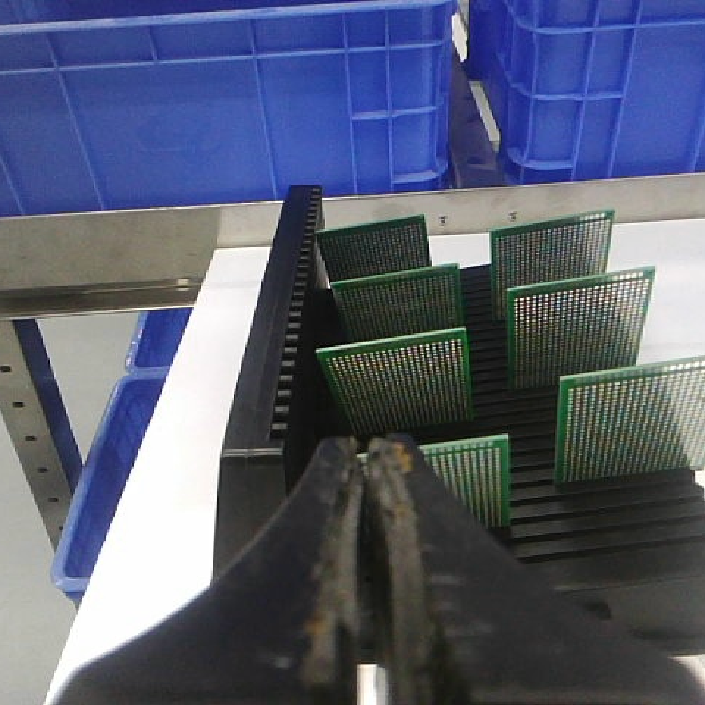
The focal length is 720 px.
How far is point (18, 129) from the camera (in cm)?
54.0
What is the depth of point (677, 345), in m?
0.431
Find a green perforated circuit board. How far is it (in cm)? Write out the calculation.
Position in the image: (572, 326)
Edges: (508, 339), (643, 319)
Apparent size = √((643 − 508)² + (339 − 319)²) = 136 px
Actual size ≈ 6.3 cm
Depth = focal length × actual size ÷ apparent size = 720 × 6.3 ÷ 136 = 33.4 cm
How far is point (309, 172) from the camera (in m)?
0.570
